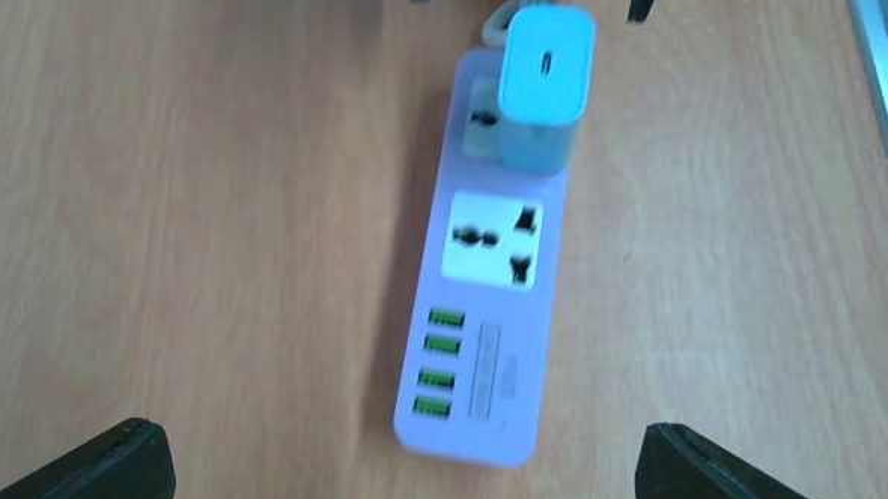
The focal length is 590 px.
In the image, going from the white adapter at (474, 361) to the plug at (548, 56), is the direction up or down?
Up.

As seen from the wrist camera, should the plug be pushed left or right so that it lines up with the gripper?
Left.

fingertips to the left of the white adapter? Answer yes or no.
Yes.

